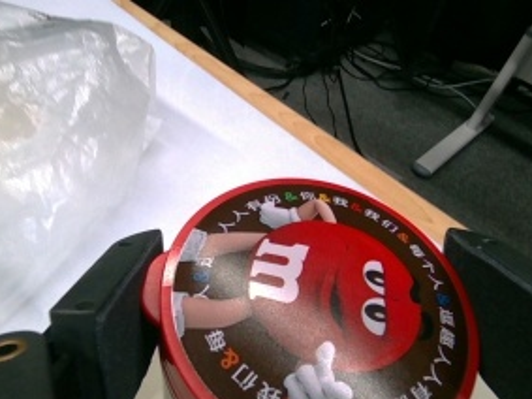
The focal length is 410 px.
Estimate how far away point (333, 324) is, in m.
0.067
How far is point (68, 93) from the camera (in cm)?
24.5
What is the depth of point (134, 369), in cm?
7.4
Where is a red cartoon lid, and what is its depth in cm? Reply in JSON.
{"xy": [320, 330], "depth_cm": 6.6}
